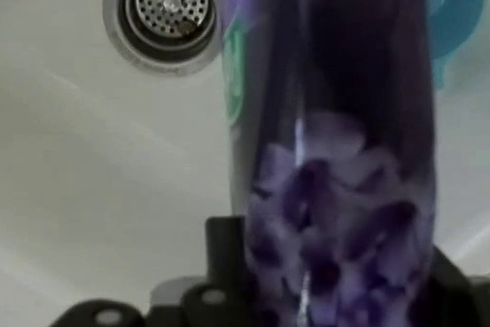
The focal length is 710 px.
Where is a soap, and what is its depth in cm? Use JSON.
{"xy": [326, 63], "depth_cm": 12.2}
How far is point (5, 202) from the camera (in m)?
0.575
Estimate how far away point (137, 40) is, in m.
0.645
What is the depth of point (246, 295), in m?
0.132
